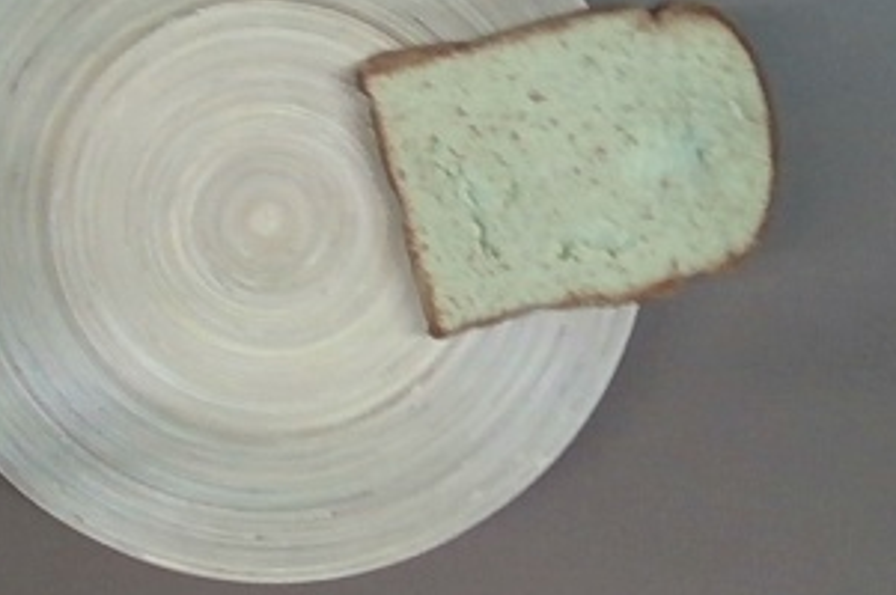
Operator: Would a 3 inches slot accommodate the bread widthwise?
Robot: no
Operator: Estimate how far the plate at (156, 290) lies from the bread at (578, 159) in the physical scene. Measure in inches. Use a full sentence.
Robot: The direct distance between the bread at (578, 159) and the plate at (156, 290) works out to 7 inches.
